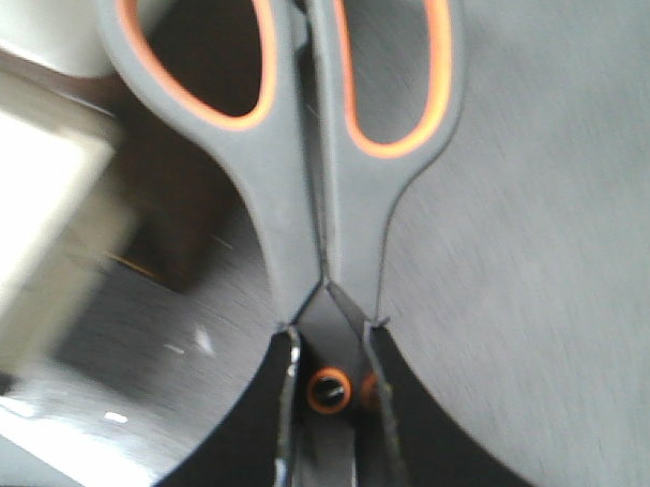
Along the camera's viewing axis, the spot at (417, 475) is 64 mm out.
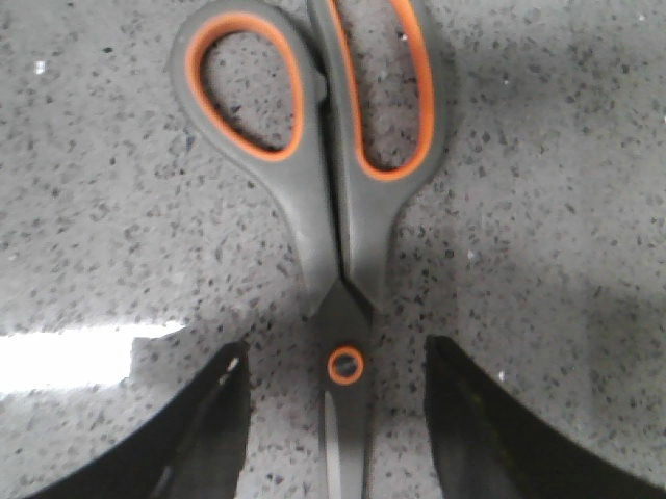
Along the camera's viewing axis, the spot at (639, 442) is 173 mm out.
